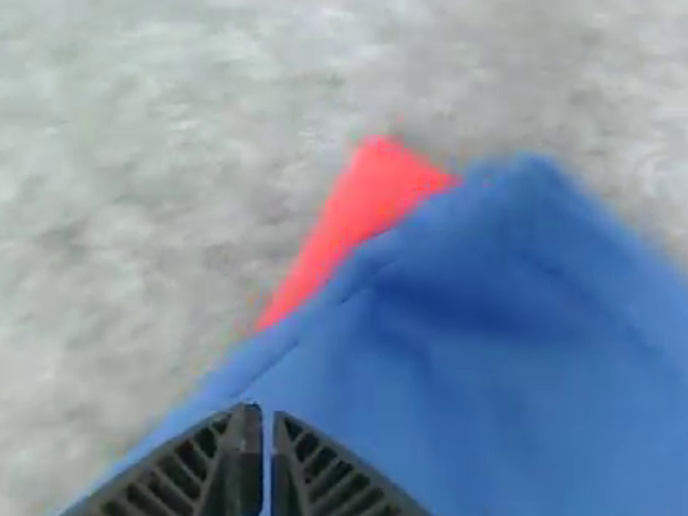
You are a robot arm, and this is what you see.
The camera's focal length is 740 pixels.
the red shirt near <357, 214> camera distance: 244 millimeters.
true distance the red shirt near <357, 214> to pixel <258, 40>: 63 millimeters.
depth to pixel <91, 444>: 219 millimeters.
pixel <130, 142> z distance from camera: 225 millimeters.
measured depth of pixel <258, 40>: 238 millimeters.
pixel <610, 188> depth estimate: 274 millimeters.
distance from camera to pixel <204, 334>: 230 millimeters.
